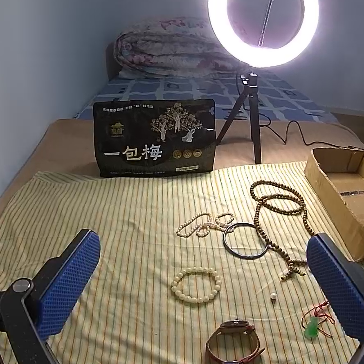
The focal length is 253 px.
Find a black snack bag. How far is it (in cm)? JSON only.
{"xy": [154, 139], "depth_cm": 47.4}
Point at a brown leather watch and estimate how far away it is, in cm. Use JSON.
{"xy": [234, 344], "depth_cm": 23.0}
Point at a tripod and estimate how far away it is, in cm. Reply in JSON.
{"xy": [251, 89], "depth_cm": 53.0}
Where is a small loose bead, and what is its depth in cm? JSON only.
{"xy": [273, 296], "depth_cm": 27.9}
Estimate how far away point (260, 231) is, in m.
0.375
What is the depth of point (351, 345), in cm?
20.7
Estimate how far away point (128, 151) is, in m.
0.463
